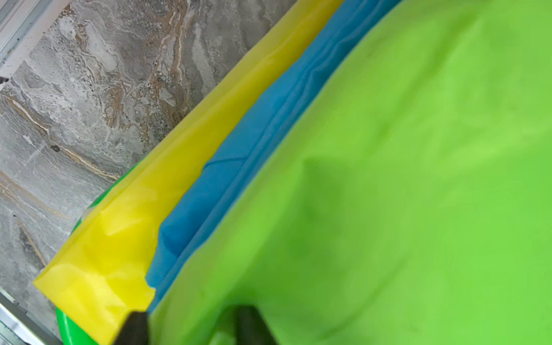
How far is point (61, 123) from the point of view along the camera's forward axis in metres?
0.228

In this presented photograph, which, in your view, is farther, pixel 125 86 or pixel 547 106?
pixel 125 86

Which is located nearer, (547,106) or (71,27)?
(547,106)

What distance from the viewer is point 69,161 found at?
0.766ft

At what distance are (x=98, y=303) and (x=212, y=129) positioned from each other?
0.080 metres

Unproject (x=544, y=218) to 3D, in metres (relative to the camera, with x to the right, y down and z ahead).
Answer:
(0.067, 0.010, 0.110)

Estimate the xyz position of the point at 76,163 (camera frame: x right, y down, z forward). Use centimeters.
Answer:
(-15.4, -0.5, 23.5)

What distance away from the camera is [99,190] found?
0.793 ft

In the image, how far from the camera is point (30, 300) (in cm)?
24.0

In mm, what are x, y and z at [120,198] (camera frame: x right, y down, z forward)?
(-65, 10, 132)

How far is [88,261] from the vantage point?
0.128 metres

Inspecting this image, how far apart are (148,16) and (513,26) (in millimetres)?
222

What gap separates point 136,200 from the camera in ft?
0.435

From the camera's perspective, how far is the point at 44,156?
0.228 metres

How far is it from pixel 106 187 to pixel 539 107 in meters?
0.242

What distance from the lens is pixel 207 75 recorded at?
251 millimetres

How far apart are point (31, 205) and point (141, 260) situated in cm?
16.5

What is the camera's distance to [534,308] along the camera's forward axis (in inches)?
4.64

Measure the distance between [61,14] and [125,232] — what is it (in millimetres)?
189

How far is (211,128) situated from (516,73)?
9.1 centimetres
